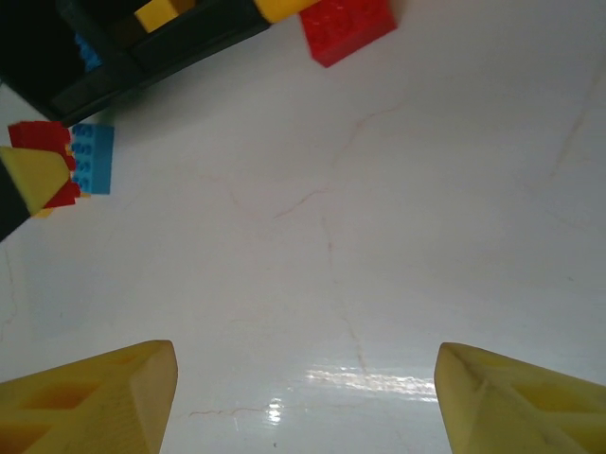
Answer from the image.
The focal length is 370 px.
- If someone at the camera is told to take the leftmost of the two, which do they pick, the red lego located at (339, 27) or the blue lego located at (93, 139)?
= the blue lego
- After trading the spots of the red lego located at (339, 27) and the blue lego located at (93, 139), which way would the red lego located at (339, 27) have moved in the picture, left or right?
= left
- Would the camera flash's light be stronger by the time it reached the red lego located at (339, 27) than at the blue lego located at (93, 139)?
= yes
